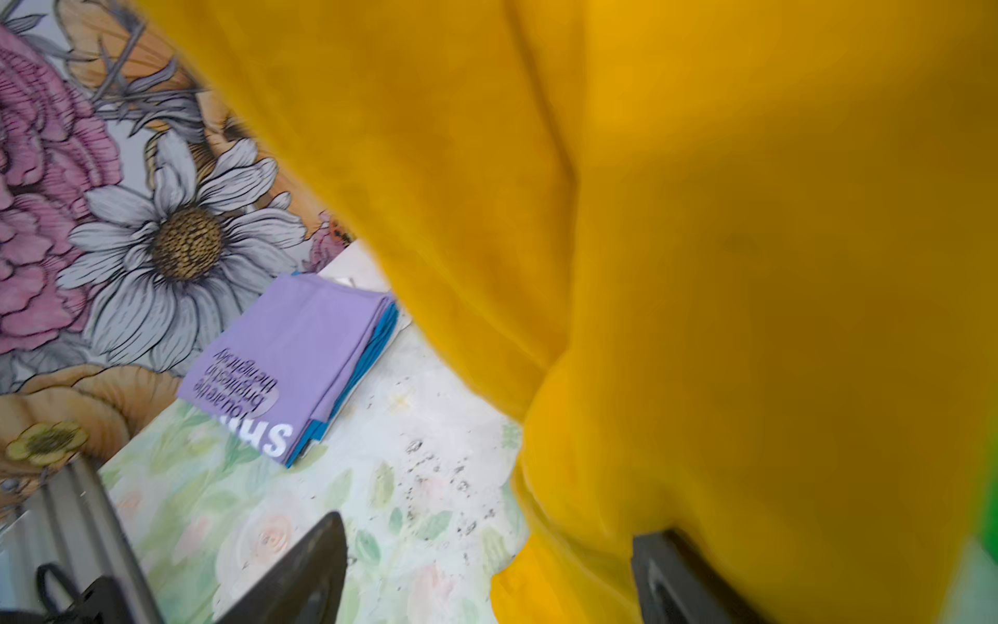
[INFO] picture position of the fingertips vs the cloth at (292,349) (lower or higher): lower
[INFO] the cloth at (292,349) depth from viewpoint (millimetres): 444
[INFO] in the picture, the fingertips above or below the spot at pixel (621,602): above
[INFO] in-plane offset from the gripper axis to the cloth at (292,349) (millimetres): left: 246 / down: 133
